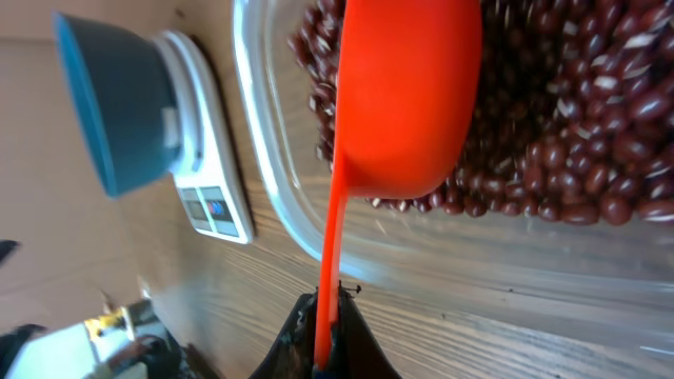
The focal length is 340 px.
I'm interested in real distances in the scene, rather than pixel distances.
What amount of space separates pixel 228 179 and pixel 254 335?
21.2 centimetres

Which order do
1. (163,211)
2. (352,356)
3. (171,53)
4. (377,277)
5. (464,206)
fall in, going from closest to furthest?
(352,356), (464,206), (377,277), (171,53), (163,211)

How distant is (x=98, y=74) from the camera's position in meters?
0.25

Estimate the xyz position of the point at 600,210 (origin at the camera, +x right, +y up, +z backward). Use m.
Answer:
(0.065, -0.005, -0.083)

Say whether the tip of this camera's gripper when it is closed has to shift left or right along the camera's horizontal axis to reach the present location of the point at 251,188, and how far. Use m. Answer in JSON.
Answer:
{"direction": "left", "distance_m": 0.078}

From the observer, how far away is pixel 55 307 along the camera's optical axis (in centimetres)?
92.5

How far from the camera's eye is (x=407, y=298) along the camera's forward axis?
0.658ft

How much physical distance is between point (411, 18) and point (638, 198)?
0.07 m

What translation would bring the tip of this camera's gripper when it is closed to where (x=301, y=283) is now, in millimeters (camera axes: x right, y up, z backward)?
(-28, -47, -198)

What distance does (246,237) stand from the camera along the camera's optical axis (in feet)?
1.07

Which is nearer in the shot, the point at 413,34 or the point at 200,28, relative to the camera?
the point at 413,34

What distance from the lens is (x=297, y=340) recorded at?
0.07 meters

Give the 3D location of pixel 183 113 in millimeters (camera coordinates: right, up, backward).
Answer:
(-133, 66, -302)

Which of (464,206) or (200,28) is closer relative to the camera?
(464,206)

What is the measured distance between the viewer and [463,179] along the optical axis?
0.377 feet

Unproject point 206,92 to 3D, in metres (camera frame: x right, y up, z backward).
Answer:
(-0.114, 0.086, -0.306)

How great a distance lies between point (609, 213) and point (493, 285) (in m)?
0.09

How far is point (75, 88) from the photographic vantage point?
361mm

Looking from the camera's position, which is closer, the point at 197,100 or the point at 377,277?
the point at 377,277

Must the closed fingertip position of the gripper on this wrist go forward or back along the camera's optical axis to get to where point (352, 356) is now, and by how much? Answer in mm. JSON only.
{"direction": "back", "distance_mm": 34}

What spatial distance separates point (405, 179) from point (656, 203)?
0.183 feet

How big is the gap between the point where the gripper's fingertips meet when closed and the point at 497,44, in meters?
0.09

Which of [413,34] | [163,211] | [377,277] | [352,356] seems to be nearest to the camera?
[352,356]

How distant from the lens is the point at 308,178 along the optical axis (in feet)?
0.81

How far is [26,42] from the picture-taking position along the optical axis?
0.83m

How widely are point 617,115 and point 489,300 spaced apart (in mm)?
106

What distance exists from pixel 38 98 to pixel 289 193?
3.129 feet
